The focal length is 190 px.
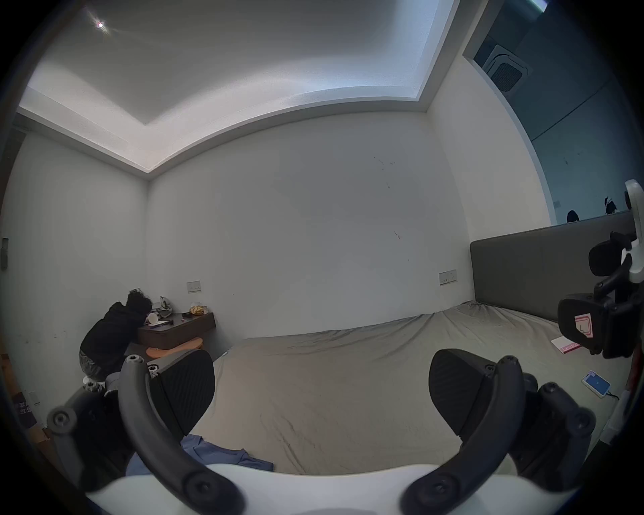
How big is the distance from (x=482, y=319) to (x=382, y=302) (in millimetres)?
741

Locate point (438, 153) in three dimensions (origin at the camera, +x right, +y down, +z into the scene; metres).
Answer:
(1.071, -0.963, 1.365)

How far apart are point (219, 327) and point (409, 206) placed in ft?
6.258

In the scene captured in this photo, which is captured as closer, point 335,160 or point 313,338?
point 313,338

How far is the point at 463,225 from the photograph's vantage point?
1.327 meters

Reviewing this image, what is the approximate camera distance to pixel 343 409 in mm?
531

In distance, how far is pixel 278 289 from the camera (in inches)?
56.43

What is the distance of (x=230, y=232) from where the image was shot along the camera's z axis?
147.7 cm

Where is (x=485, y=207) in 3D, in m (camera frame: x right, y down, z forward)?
(1.222, -0.383, 1.049)

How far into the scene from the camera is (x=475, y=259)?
1218mm

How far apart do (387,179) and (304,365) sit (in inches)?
56.69

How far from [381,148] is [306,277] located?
49.52 inches

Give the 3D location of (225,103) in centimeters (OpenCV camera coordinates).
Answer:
(-102.7, -164.8, 141.0)

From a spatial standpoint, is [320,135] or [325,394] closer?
[325,394]

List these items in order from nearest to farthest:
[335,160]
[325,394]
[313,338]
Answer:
[325,394] < [313,338] < [335,160]

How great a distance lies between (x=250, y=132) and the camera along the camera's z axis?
1477 mm

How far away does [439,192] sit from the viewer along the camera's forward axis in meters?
1.356

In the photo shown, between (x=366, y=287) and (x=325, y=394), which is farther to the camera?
(x=366, y=287)

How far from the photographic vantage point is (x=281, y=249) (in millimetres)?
1439

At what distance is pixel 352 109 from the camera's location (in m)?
1.395

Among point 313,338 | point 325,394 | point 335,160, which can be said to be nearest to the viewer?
point 325,394

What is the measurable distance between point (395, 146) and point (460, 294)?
138.2cm

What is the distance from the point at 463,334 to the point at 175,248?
2.413m
